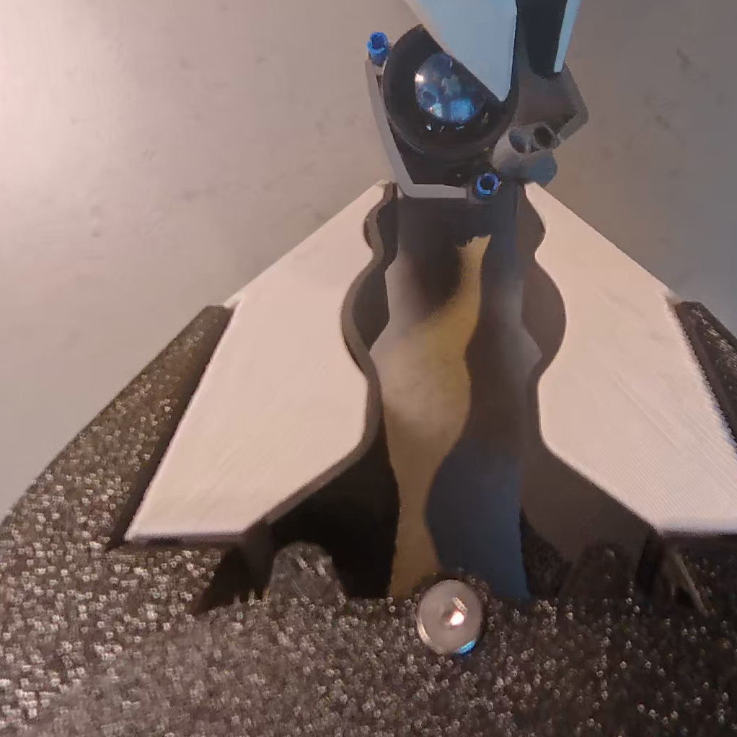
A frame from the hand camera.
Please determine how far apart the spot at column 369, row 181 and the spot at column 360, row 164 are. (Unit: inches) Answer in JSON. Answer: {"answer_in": 0.2}
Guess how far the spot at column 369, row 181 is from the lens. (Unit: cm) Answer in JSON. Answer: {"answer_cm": 15.2}
